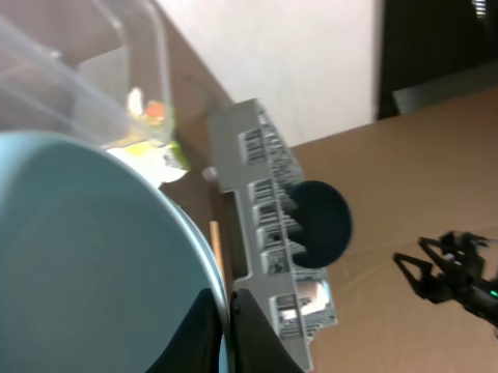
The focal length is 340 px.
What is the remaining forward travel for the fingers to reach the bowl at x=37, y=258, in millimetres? About 35 mm along the axis.
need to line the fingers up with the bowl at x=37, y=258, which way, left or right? Left, that's it.
